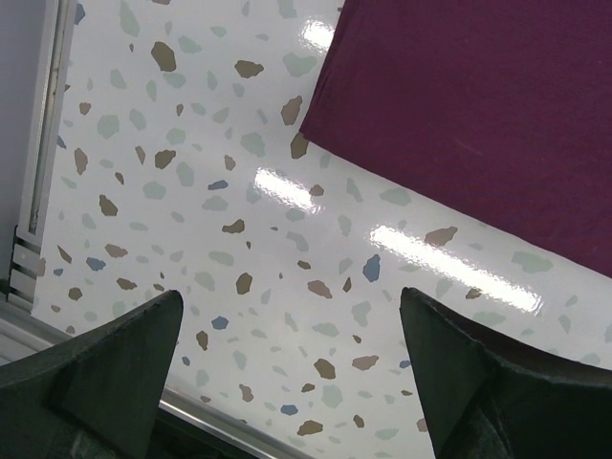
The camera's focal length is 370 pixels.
1. Say whether the arm needs to shift left or right to align with the cloth seen at (474, 104).
Right.
2. How far away along the pointing direction is the cloth seen at (474, 104) from the gripper fingertips?
Around 12.8 centimeters forward.
